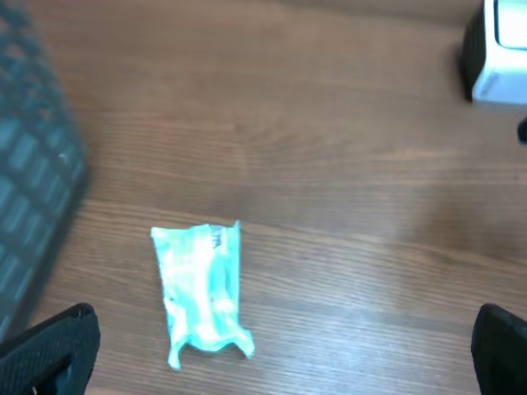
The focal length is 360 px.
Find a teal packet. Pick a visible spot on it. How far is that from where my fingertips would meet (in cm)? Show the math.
Where the fingertips would meet: at (275, 324), depth: about 9.5 cm
Teal packet: at (198, 251), depth: about 30.7 cm
Ahead = object depth - fingertip depth = 30.7 - 9.5 = 21.2 cm
Right of the fingertips: about -6.9 cm
Down from the fingertips: about 1.3 cm
Straight-line distance = sqrt(ahead^2 + right^2 + down^2) = sqrt(21.2^2 + (-6.9)^2 + 1.3^2) = 22.3 cm
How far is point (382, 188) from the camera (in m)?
0.380
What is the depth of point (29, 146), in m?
0.256
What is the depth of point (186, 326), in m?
0.270
